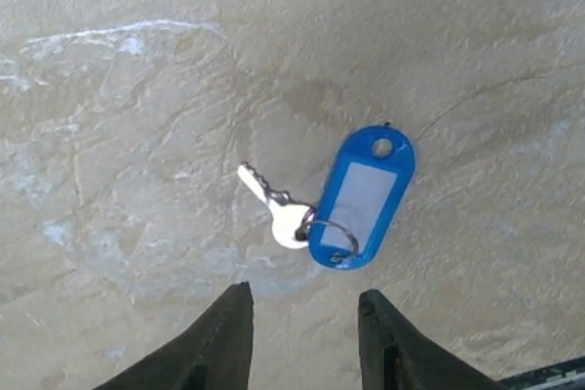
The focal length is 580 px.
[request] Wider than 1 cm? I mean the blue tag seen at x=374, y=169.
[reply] yes
